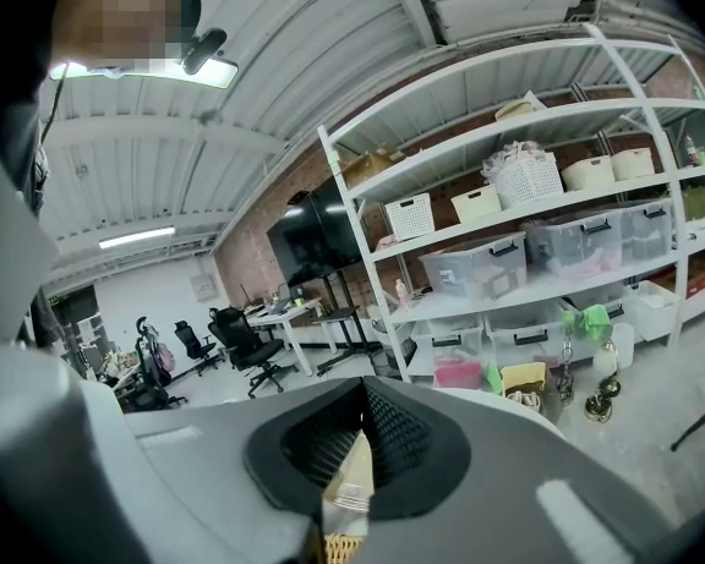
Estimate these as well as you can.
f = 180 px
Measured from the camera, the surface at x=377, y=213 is 1.62 meters away.
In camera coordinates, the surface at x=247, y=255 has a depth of 3.03 meters.
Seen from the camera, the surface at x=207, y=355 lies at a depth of 3.23 meters.
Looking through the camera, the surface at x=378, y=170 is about 0.99 meters away.
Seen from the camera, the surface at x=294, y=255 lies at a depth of 1.80 meters.
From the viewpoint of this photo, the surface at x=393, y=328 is 1.17 meters away.
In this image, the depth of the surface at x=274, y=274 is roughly 2.73 meters.
